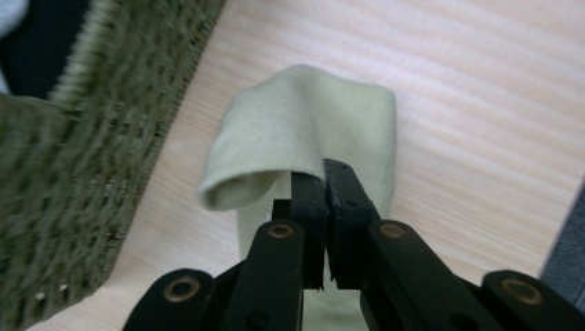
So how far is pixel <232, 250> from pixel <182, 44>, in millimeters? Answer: ~103 millimeters
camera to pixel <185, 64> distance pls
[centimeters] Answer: ~15 centimeters
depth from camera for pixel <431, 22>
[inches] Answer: ~6 inches
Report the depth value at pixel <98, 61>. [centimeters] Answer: ~9 centimeters
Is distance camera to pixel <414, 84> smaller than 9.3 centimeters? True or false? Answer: false
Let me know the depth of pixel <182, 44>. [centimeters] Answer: ~14 centimeters
